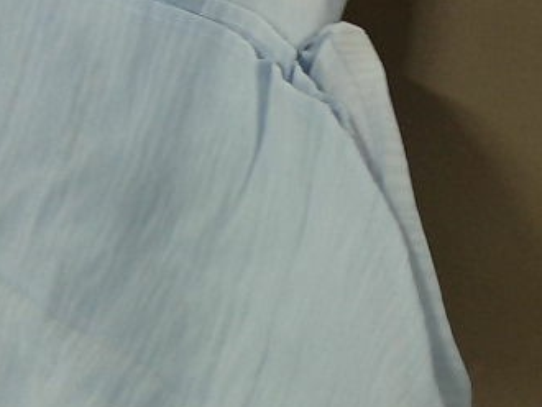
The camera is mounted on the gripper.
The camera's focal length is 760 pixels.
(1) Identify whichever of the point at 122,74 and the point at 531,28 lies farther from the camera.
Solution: point at 122,74
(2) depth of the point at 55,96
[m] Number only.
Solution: 0.347
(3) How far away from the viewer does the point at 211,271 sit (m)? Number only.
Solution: 0.328
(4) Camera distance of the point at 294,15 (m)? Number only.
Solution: 0.293
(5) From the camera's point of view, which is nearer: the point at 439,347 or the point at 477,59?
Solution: point at 439,347
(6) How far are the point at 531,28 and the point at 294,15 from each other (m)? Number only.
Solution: 0.091
